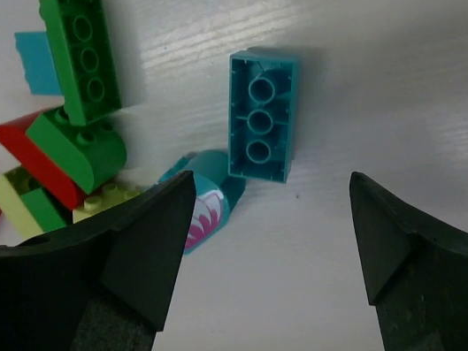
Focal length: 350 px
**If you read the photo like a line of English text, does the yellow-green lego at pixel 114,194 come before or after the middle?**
before

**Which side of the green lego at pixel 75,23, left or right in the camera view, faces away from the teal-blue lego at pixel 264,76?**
left

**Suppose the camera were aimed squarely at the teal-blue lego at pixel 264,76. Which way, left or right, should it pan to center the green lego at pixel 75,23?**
left

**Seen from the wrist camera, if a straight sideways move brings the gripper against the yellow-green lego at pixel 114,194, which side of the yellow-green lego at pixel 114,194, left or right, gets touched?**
right

